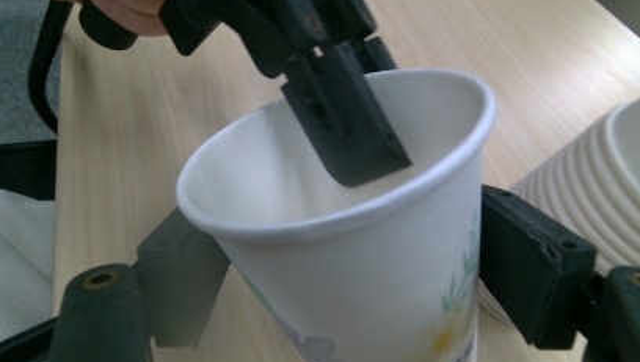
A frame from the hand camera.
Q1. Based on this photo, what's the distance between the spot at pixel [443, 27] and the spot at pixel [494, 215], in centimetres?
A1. approx 30.8 cm

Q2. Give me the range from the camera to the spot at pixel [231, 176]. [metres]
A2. The spot at pixel [231, 176] sits about 0.086 m away.

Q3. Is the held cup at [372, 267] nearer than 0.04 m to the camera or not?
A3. No.

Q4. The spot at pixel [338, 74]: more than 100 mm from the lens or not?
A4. No.

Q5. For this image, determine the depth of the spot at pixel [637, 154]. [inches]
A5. Estimated at 4.4 in.

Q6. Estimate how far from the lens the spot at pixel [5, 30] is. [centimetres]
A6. Somewhere near 109.6 cm.

